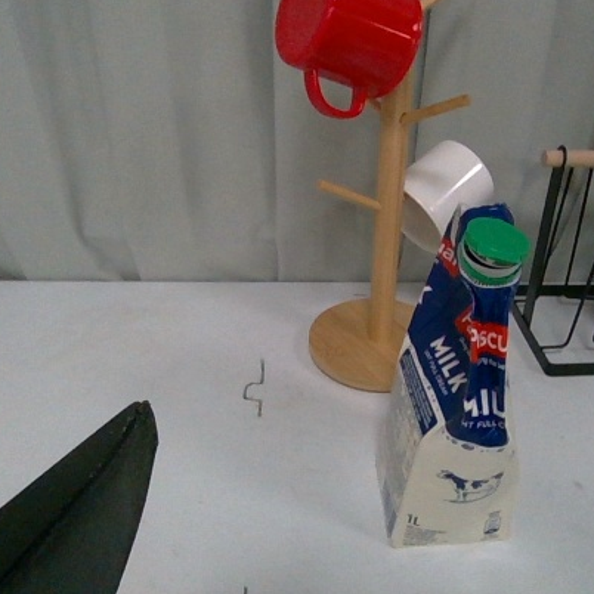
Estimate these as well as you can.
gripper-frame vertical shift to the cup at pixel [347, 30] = 26 millimeters up.
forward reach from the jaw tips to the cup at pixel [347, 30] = 294 millimeters.
